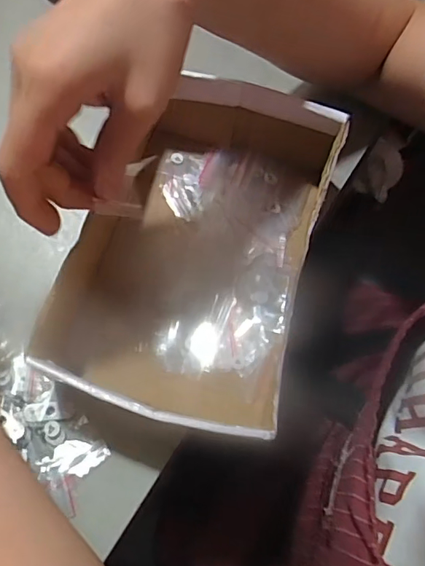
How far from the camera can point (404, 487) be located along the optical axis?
0.263 m

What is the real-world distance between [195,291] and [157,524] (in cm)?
25.0

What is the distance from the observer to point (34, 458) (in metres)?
0.318

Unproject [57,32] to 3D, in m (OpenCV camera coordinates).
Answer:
(-0.066, -0.108, 0.212)

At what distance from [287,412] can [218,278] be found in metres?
0.199

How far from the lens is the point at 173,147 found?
0.405m

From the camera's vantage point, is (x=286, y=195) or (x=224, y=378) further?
(x=286, y=195)

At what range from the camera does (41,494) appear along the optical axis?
0.275m

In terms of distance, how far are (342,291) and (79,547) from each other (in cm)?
38.0

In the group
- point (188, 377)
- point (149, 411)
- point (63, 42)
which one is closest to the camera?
point (63, 42)

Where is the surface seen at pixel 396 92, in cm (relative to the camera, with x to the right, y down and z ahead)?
(13.6, -14.1, 37.0)

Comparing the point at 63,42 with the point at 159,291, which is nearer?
the point at 63,42

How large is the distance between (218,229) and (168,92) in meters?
0.148

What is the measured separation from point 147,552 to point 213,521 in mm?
70

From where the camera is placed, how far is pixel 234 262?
1.214 feet

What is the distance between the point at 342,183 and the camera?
0.409 metres

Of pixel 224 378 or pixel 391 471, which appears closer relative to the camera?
pixel 391 471

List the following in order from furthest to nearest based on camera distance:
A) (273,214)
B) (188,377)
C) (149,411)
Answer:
(273,214) → (188,377) → (149,411)

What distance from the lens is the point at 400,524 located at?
252 mm

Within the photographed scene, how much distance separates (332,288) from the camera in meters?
0.556

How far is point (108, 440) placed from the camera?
0.330 meters

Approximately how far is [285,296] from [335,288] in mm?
211

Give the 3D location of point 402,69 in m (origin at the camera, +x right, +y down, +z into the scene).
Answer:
(0.138, -0.155, 0.363)
